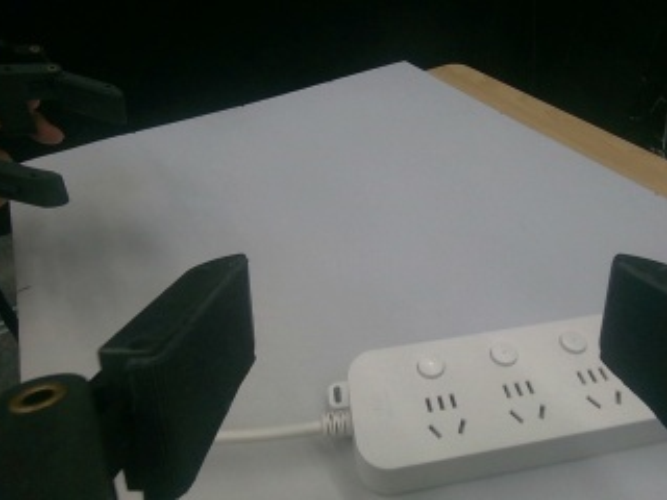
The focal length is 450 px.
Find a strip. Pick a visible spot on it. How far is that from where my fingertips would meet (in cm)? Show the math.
Where the fingertips would meet: pixel (412, 276), depth ~ 11.2 cm
Strip: pixel (499, 401), depth ~ 23.3 cm
Ahead = object depth - fingertip depth = 23.3 - 11.2 = 12.1 cm
Right of the fingertips ~ 5.4 cm
Down from the fingertips ~ 7.2 cm
Straight-line distance = sqrt(ahead**2 + right**2 + down**2) = sqrt(12.1**2 + 5.4**2 + 7.2**2) = 15.1 cm
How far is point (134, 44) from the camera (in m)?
0.986
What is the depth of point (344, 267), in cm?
35.1
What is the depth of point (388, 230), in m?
0.384
